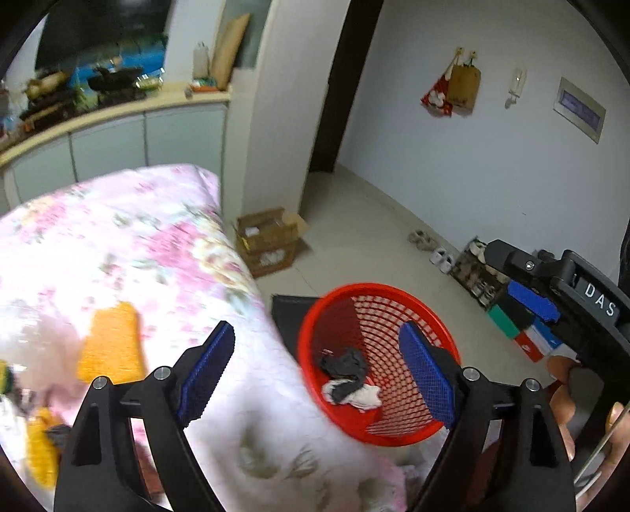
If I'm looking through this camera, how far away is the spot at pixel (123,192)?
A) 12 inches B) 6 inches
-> A)
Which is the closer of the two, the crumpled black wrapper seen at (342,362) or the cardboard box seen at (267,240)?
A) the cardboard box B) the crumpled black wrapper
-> B)
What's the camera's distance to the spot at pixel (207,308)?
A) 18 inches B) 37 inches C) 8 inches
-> C)
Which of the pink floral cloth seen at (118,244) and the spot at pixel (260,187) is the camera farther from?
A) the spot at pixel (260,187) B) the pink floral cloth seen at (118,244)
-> A)
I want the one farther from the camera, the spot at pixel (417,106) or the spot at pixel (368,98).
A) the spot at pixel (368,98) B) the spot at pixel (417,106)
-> A)
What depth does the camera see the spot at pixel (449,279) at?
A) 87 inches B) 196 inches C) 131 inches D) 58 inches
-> D)
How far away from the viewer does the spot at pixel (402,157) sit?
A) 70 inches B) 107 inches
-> A)
